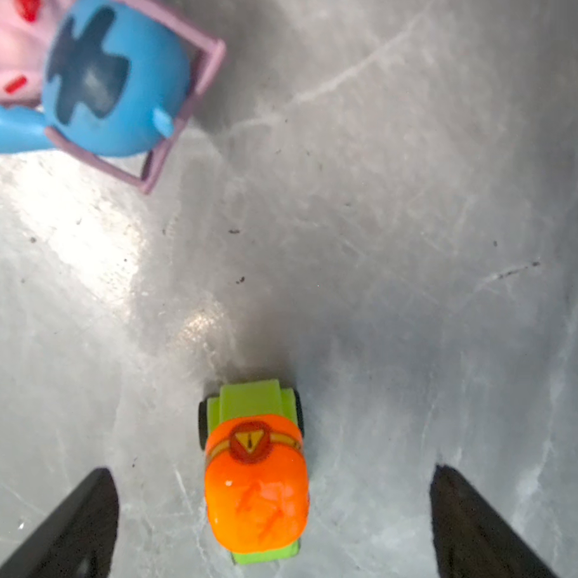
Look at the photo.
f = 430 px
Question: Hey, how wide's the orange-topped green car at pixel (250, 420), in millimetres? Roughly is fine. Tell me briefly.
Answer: It's about 24 mm across.

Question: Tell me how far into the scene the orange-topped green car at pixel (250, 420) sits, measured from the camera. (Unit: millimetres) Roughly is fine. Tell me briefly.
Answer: About 108 mm from the camera.

